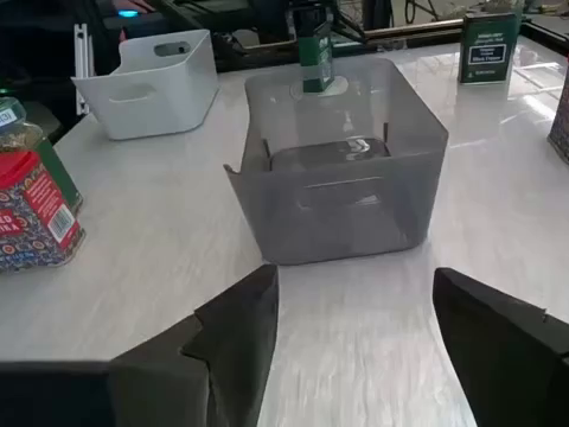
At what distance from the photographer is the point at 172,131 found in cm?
52.1

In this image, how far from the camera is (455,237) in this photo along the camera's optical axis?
0.931ft

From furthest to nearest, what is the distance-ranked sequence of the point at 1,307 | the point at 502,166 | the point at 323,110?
the point at 323,110, the point at 502,166, the point at 1,307

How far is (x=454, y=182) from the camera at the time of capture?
33.8cm

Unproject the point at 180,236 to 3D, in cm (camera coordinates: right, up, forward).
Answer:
(-8.9, -2.0, 34.5)

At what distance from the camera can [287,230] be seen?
26.0 cm

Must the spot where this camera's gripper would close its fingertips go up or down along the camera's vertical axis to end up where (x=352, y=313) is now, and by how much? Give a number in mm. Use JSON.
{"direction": "down", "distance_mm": 45}

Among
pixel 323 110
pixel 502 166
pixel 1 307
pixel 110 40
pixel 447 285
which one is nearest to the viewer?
pixel 447 285

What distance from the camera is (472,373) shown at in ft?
0.264

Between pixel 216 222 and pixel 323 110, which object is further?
pixel 323 110

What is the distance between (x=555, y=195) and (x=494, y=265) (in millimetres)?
107

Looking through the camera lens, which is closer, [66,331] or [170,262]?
[66,331]

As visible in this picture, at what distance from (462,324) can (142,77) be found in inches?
18.17

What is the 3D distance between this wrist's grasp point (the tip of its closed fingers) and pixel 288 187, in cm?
13.2

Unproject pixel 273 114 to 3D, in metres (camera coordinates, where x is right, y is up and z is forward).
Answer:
(-0.011, 0.101, 0.396)

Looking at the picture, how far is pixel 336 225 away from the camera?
0.847 feet

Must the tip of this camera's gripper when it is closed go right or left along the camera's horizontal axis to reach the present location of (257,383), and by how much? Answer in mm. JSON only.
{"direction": "left", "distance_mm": 26}

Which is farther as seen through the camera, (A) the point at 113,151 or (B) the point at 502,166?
(A) the point at 113,151

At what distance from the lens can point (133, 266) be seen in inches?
12.70

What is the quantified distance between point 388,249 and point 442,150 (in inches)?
3.39

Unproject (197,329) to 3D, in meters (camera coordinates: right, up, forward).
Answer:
(-0.015, -0.021, 0.070)

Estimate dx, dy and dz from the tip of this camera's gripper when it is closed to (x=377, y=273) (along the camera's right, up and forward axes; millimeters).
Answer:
(46, -23, 161)

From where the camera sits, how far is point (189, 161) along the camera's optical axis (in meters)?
0.460

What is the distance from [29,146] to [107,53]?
0.442 meters

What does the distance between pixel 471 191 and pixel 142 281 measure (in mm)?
281

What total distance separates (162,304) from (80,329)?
0.057m

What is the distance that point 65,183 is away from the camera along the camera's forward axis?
37.9 cm
